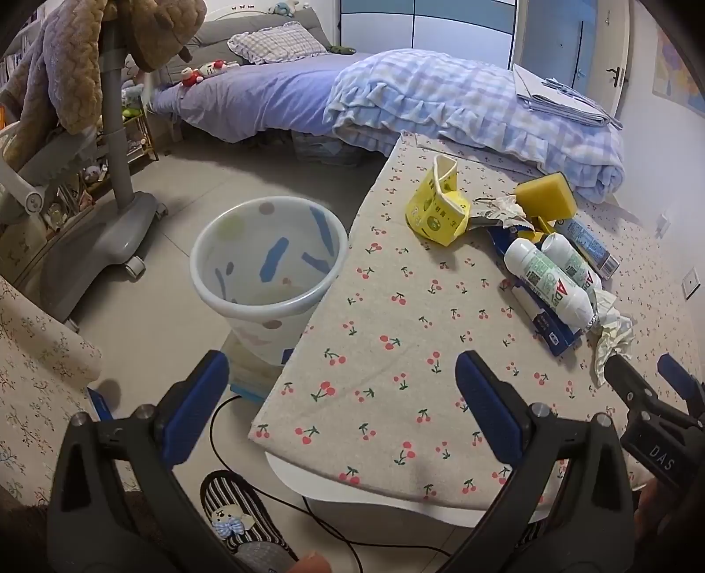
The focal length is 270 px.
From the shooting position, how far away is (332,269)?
0.273 meters

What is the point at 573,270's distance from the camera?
0.221 m

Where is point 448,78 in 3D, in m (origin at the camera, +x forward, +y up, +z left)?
(0.427, 0.421, -0.226)

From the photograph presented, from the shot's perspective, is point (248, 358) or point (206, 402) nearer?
point (206, 402)

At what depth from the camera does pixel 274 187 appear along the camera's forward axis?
92.6 cm

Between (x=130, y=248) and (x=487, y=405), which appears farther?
(x=130, y=248)

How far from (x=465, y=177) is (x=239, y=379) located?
48.6 centimetres

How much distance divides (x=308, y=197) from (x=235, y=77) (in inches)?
24.78

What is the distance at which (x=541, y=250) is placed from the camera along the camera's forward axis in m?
0.248

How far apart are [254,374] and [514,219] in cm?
41.1

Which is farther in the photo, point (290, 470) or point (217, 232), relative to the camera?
point (217, 232)

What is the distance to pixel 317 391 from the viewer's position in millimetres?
188

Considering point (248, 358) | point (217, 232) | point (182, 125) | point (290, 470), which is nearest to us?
point (290, 470)

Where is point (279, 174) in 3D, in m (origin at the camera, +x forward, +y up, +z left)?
(0.987, 0.401, 0.244)

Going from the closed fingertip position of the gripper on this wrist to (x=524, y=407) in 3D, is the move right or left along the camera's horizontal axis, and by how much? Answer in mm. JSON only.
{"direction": "right", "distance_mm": 57}

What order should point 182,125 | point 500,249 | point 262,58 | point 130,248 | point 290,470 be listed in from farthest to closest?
point 182,125 → point 262,58 → point 130,248 → point 500,249 → point 290,470

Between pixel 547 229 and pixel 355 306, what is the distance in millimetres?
257

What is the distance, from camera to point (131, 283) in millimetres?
642

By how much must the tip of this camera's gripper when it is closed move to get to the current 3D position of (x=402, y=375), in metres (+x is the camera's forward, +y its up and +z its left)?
(0.066, -0.041, -0.048)

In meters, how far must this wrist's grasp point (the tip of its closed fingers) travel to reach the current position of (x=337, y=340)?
0.088

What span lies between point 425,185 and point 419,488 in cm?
29.3

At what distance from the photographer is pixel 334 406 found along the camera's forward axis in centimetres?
18.0

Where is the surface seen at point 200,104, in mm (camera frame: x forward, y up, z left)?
(912, 778, 636)

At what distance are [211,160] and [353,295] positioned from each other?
1.233 m

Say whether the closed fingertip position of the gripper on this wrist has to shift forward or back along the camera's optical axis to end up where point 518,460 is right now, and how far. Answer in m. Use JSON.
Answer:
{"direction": "back", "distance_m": 0.080}

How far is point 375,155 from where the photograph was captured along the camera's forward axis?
42.59 inches

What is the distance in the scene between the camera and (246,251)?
389mm
